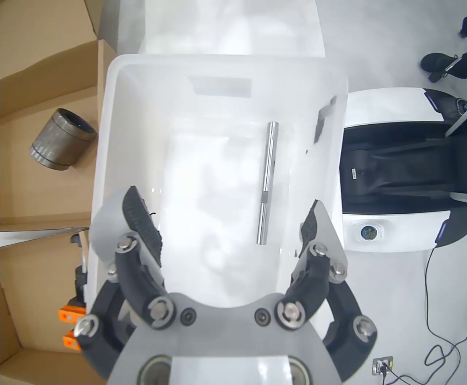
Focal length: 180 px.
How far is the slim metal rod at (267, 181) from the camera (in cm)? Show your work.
Physical size ≈ 15.8 cm
Edges: (262, 244), (273, 121)
Apparent size = sqrt((273 - 262)^2 + (244 - 121)^2) = 123 px
Depth = focal length * physical size / apparent size = 180 * 15.8 / 123 = 23.1 cm
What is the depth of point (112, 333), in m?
0.066
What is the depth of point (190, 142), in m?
0.237
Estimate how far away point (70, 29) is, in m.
0.189
